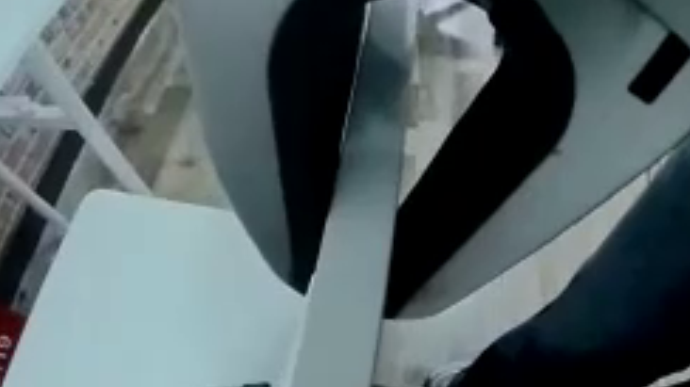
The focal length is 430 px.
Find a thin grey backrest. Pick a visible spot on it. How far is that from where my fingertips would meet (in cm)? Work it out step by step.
Where the fingertips would meet: pixel (338, 375), depth ≈ 11.0 cm
Thin grey backrest: pixel (346, 269), depth ≈ 8.4 cm
Forward = object depth - fingertip depth = 8.4 - 11.0 = -2.6 cm
Right of the fingertips ≈ -0.1 cm
Down from the fingertips ≈ -3.5 cm
Straight-line distance = √(forward² + right² + down²) = √((-2.6)² + (-0.1)² + (-3.5)²) = 4.4 cm
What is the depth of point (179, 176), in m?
1.15
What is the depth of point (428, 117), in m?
1.18
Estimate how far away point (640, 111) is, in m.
0.09
